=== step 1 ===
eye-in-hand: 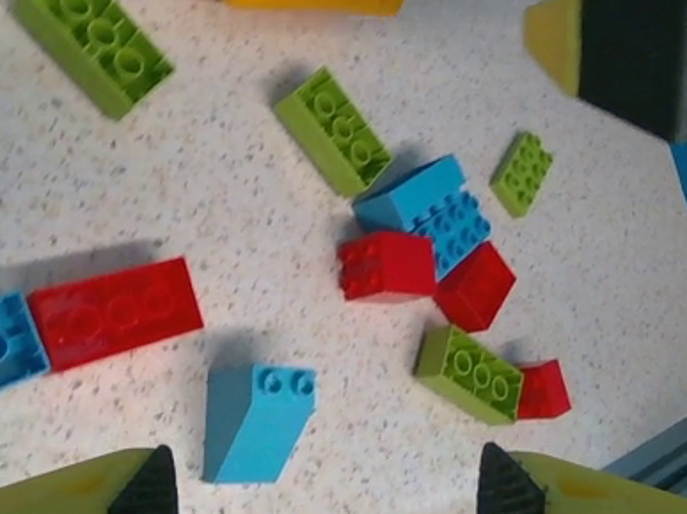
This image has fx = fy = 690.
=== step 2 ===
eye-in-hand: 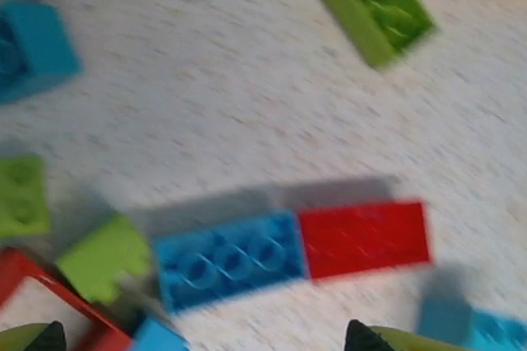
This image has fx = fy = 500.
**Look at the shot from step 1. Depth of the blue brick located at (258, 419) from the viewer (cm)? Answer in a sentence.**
The blue brick located at (258, 419) sits about 28.1 centimetres away.

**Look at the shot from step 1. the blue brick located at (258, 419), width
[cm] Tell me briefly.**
Just about 4.3 centimetres.

